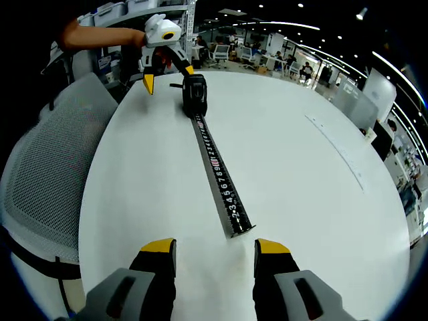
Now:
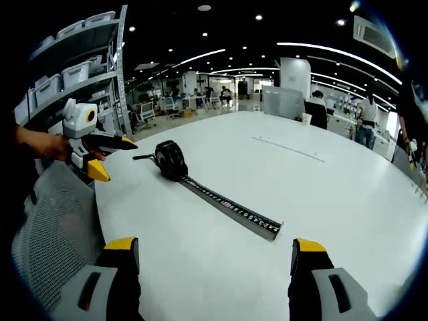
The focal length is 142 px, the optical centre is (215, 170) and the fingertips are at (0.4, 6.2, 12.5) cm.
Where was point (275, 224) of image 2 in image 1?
[246, 222]
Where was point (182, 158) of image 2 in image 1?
[204, 95]
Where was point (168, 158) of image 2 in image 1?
[188, 90]
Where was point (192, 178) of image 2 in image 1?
[206, 120]
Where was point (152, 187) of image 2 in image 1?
[164, 115]
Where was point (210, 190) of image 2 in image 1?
[211, 139]
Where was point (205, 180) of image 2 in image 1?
[217, 129]
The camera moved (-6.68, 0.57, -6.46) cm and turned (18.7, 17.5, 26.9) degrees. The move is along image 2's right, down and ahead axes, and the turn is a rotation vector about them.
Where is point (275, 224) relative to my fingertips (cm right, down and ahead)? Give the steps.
Match in image 1: (246, 222)
Lens distortion: too large to triangulate
Depth ≈ 19.3 cm
Right of the camera ≈ 9.2 cm
Down from the camera ≈ 8.3 cm
Offset = (right, down, depth) − fingertips = (9.2, 8.3, 19.3) − (0.4, 6.2, 12.5) = (8.8, 2.1, 6.8) cm
Between the fingers? no
